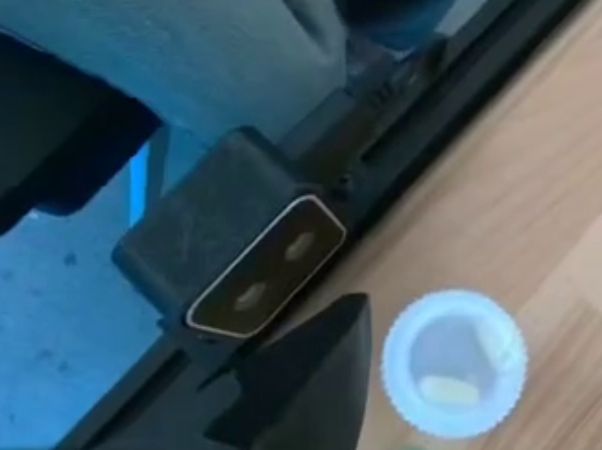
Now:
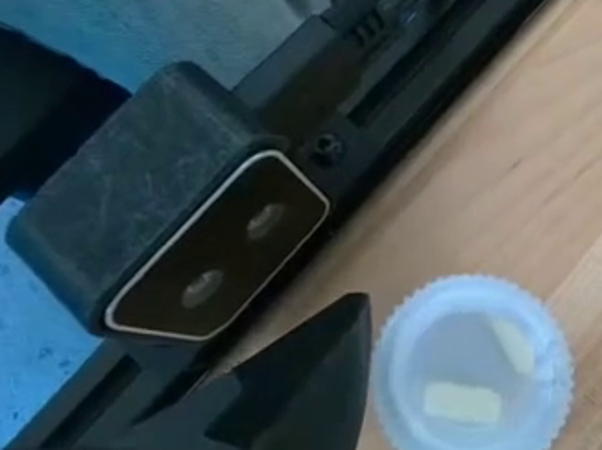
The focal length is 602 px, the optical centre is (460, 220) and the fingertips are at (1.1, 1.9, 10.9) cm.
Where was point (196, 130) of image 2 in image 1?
[255, 178]
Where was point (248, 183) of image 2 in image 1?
[291, 219]
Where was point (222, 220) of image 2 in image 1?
[270, 246]
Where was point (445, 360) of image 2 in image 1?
[436, 356]
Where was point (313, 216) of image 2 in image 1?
[333, 241]
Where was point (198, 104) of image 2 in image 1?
[256, 159]
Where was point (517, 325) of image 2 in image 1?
[493, 329]
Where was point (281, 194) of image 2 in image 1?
[312, 226]
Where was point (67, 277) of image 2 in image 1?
[159, 288]
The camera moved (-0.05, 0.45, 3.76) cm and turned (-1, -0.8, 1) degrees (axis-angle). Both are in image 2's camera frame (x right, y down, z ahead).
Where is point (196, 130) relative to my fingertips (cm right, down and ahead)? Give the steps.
In image 1: (255, 178)
Lens distortion: small
With the camera's turn undone = (255, 178) rotated by (1, 0.8, -1) degrees = (263, 171)
Disparity in x = 263 - 196 = 67 px
Pixels from centre = 263 - 460 = -197 px
Depth = (focal length * move right - pixels from centre * move ahead) / disparity = (602 * (-0.05) - (-197) * 3.76) / 67 = (-30.1 - (-740.72)) / 67 = 710.62 / 67 = 10.6 cm
Right of the camera = (x - centre x) * depth / focal length = (196 - 460) * 10.6 / 602 = -4.6 cm
Down from the camera = (y - centre y) * depth / focal length = (130 - 220) * 10.6 / 602 = -1.6 cm
Offset = (right, down, depth) - fingertips = (-4.6, -1.6, 10.6) - (1.1, 1.9, 10.9) = (-5.7, -3.5, -0.3) cm
Is that point where the fingertips would close? no
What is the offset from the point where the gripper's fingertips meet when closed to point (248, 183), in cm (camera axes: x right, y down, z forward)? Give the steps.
In image 1: (291, 219)
Lens distortion: small
With the camera's turn undone = (291, 219) rotated by (1, 0.8, -1) degrees = (300, 211)
Disparity in x = 300 - 248 = 52 px
Pixels from centre = 300 - 460 = -160 px
Depth = (focal length * move right - pixels from centre * move ahead) / disparity = (602 * (-0.05) - (-160) * 3.76) / 52 = (-30.1 - (-601.6)) / 52 = 571.5 / 52 = 11.0 cm
Right of the camera = (x - centre x) * depth / focal length = (248 - 460) * 11.0 / 602 = -3.9 cm
Down from the camera = (y - centre y) * depth / focal length = (183 - 220) * 11.0 / 602 = -0.7 cm
Offset = (right, down, depth) - fingertips = (-3.9, -0.7, 11.0) - (1.1, 1.9, 10.9) = (-5.0, -2.6, 0.1) cm
Is that point where the fingertips would close? no
